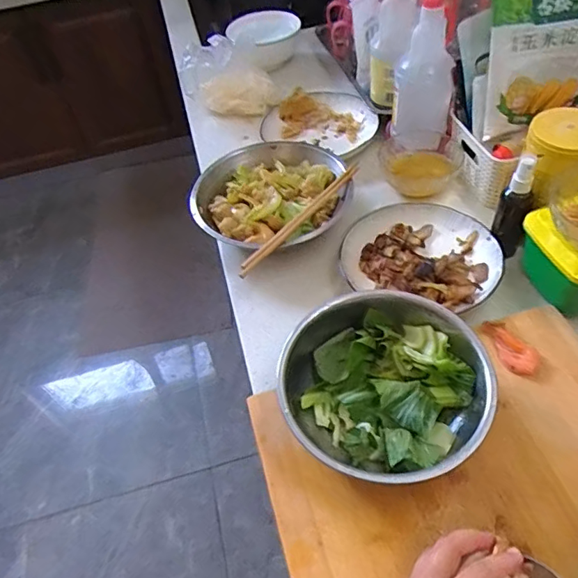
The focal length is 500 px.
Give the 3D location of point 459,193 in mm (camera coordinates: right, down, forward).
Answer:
(262, -147, 760)

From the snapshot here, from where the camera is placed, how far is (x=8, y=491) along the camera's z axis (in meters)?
1.291

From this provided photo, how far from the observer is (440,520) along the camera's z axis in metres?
0.445

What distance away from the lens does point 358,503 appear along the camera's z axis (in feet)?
1.508

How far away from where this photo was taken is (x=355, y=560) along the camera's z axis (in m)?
0.433

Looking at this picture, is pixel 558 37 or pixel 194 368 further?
pixel 194 368

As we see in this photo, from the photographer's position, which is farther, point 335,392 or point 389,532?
point 335,392

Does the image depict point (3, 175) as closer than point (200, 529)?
No

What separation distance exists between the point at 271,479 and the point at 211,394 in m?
1.014

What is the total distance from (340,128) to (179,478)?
3.114 ft

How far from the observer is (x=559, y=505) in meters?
0.440

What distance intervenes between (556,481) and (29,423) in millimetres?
1397

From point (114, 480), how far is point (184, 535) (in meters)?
0.244

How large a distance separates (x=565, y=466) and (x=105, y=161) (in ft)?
6.684

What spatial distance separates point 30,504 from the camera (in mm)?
1268

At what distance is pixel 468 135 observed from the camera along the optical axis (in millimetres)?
716

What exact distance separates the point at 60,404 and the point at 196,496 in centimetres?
51.8

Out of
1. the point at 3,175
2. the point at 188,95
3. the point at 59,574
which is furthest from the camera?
the point at 3,175

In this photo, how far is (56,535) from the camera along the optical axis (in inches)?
48.04

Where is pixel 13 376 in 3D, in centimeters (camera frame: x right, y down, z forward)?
(-82.8, 26.3, 149.1)

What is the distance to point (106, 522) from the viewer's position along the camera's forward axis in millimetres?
1228

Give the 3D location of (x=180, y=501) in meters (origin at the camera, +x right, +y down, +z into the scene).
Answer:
(-0.272, 0.534, 1.246)

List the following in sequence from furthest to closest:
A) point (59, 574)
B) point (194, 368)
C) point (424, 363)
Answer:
point (194, 368) → point (59, 574) → point (424, 363)
